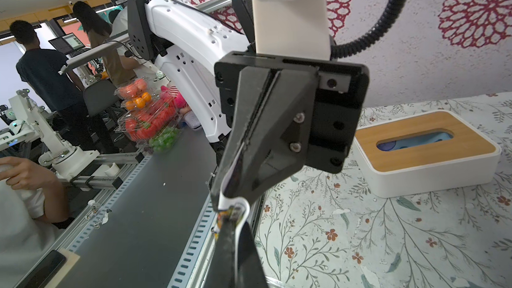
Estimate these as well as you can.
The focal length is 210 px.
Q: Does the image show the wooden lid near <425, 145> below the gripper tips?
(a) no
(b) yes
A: a
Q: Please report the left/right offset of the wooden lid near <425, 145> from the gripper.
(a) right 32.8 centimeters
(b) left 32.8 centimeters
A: a
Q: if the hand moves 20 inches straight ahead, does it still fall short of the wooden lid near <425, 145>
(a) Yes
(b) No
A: b
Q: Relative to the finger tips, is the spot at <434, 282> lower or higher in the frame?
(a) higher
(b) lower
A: b
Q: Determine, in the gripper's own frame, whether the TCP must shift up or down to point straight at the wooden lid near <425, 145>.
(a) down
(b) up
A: a
